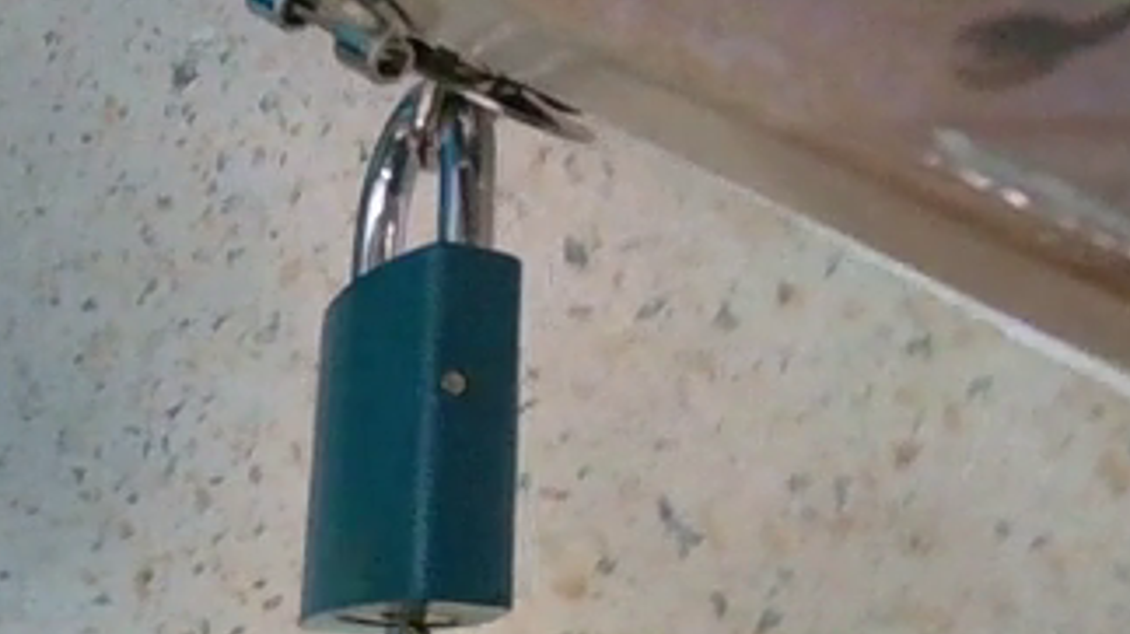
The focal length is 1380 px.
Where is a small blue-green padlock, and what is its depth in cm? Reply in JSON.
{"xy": [411, 492], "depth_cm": 8.7}
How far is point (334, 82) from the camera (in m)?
0.193
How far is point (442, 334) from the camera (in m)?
0.091
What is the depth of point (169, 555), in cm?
19.0
